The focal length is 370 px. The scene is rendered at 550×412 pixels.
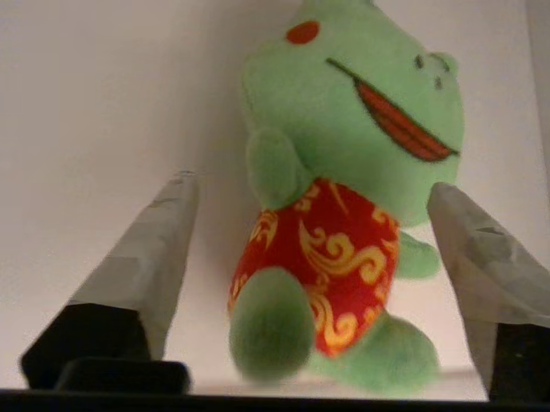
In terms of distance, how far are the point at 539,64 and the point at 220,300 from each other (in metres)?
0.313

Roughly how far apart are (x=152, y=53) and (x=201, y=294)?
5.19 inches

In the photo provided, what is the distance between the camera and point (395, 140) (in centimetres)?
14.8

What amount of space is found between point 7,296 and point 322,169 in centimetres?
14.5

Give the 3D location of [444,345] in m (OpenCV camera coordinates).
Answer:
(0.105, 0.086, 0.225)

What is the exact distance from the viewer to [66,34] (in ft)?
0.620

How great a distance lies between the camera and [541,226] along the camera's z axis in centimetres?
27.0

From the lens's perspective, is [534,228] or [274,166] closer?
[274,166]

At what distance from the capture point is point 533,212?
27.0cm

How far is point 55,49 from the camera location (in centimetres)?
18.5

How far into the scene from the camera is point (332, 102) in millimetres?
141

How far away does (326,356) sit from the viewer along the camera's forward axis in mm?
148

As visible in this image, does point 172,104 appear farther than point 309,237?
Yes

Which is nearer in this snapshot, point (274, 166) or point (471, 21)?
point (274, 166)

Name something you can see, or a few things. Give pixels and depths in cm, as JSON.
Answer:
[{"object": "green frog", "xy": [348, 217], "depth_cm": 14.1}]

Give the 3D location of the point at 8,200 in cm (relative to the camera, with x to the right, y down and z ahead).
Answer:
(-12.0, -0.2, 16.7)

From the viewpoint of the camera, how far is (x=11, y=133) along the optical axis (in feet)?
0.564

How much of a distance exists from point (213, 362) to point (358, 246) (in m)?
0.096
